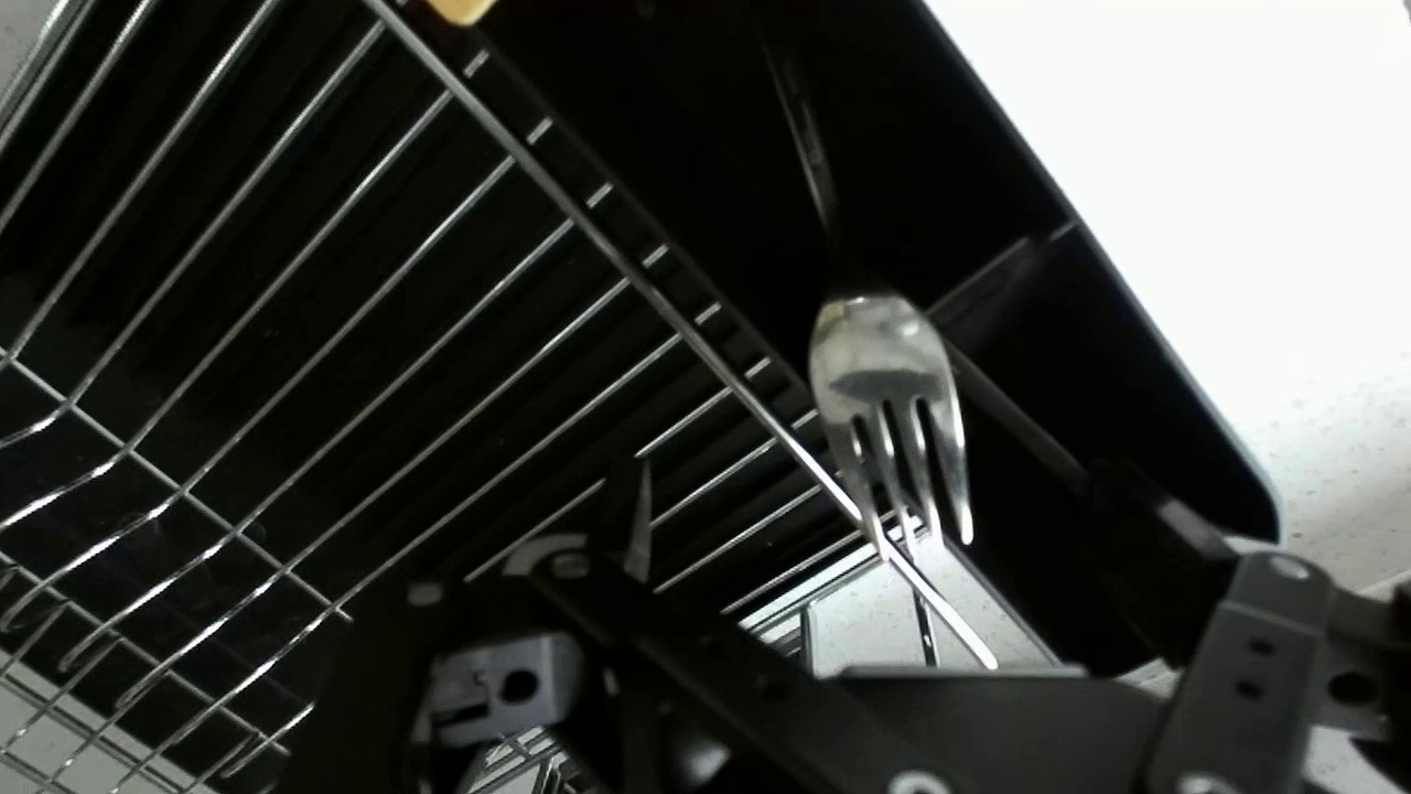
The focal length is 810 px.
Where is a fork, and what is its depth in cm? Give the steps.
Position in the image: (879, 362)
Opposite edges: (809, 354), (928, 322)
Size in pixels = √((928 − 809)² + (354 − 322)²) = 123 px
Real size ≈ 2.4 cm
Depth = focal length × real size ÷ size in pixels = 810 × 2.4 ÷ 123 = 15.8 cm
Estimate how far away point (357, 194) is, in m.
0.26
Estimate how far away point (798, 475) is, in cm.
29.9
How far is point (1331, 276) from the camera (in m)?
0.33
